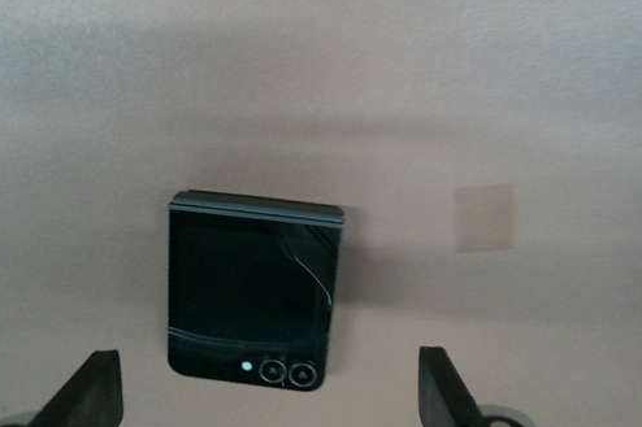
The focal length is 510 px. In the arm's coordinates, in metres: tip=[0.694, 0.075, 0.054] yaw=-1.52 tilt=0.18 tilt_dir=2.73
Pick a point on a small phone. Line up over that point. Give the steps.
Small phone: pixel (252, 260)
Going straight down, the gripper lands at: (288, 288)
Error right in the picture ≈ -0.015 m
Error up in the picture ≈ 0.013 m
Picture right, in the arm's axes = (cos(yaw), sin(yaw)) = (cos(-1.52), sin(-1.52)) = (0.051, -0.999)
Picture up, in the arm's axes = (-sin(yaw), cos(yaw)) = (0.999, 0.051)
Move = error right × picture right + error up × picture up = -0.015 × (0.051, -0.999) + 0.013 × (0.999, 0.051) = (0.012, 0.016) m
New position = tip + move = (0.694, 0.075) + (0.012, 0.016) = (0.706, 0.091) m
Length of the move = √(0.012² + 0.016²) = 0.02000 m
Lined up to begin with (within 0.02 m)? 0.02000 ≥ 0.02, so no
